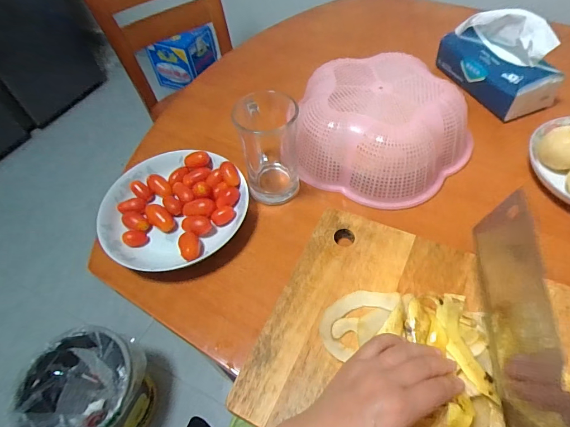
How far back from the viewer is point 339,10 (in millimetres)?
791

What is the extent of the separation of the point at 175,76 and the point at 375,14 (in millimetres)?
1181

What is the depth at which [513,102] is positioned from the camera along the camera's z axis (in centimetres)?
51.5

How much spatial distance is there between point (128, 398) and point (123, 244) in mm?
549

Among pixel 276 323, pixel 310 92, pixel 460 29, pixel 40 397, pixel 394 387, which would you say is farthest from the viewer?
pixel 40 397

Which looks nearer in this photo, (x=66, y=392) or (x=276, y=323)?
(x=276, y=323)

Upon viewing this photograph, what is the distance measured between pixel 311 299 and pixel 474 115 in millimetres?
411

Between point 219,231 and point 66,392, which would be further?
point 66,392

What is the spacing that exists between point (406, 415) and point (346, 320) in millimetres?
115

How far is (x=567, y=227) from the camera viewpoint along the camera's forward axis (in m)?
0.43

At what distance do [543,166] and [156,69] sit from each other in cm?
162.9

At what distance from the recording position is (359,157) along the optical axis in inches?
17.80

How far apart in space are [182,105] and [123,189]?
0.20 m

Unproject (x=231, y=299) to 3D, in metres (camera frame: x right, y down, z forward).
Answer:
(-0.061, 0.099, 0.410)

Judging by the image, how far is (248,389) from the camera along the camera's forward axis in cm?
33.5

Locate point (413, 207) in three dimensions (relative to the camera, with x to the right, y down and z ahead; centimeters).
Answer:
(17.2, -0.8, 47.7)

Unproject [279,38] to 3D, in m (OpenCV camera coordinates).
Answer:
(-0.012, -0.365, 0.748)

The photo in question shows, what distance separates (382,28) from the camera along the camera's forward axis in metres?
0.73

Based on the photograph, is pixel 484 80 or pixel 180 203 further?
pixel 484 80

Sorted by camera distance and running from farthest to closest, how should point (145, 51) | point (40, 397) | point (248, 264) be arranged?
point (145, 51) → point (40, 397) → point (248, 264)

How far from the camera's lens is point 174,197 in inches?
18.74

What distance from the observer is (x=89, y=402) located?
0.88 m

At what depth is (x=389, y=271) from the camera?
396 mm
